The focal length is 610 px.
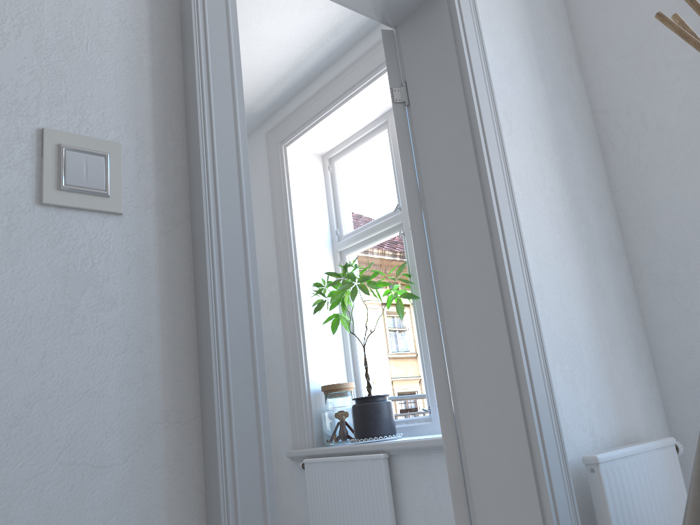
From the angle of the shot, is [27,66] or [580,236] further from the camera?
[580,236]

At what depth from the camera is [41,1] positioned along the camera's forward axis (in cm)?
101

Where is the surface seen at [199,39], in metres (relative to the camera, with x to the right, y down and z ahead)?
(-0.28, -0.43, 1.14)

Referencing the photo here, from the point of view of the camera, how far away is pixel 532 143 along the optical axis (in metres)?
1.95

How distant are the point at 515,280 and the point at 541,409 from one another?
33cm

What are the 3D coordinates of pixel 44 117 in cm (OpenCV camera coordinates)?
(-49, -24, 96)

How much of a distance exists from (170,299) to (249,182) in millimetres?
268

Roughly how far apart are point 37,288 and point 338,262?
10.1 feet

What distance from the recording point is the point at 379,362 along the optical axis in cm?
364

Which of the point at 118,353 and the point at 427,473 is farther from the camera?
the point at 427,473

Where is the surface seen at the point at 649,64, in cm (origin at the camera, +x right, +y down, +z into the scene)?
(106, -72, 215)

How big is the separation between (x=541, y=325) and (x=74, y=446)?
1.17m

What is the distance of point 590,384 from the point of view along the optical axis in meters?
1.77

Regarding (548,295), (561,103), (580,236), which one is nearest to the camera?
(548,295)

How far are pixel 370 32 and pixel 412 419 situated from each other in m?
2.16

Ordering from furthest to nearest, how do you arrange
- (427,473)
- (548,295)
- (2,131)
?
(427,473) > (548,295) > (2,131)

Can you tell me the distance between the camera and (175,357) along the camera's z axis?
0.99 metres

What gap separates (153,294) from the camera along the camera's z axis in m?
1.00

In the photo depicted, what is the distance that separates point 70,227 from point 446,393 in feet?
3.61

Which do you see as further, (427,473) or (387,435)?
(387,435)

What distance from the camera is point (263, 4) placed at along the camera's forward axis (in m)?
3.05

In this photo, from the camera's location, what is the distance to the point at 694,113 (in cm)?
202

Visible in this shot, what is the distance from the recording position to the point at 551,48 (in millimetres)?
2230
